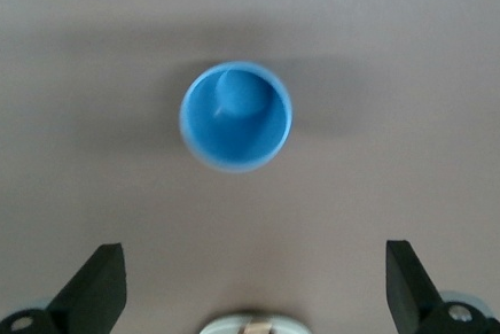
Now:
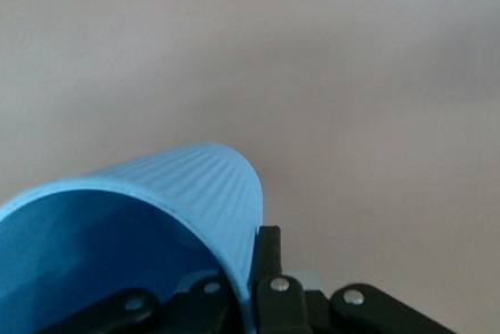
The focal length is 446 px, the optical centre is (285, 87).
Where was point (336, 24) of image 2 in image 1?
out of view
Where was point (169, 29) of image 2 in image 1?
out of view
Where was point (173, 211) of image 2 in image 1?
moved
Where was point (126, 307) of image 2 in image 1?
on the gripper
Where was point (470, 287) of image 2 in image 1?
[34, 298]
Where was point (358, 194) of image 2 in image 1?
out of view
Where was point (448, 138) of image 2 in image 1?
[28, 158]
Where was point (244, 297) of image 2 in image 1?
on the gripper
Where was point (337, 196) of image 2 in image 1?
out of view
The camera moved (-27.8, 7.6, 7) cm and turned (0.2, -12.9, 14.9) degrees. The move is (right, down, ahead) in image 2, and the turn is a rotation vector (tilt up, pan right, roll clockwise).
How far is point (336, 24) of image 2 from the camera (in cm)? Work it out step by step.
In image 1: out of view, so can't triangulate
Estimated depth ≈ 40.4 cm
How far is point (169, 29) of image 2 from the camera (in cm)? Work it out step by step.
In image 1: out of view, so can't triangulate
Estimated depth ≈ 42.6 cm
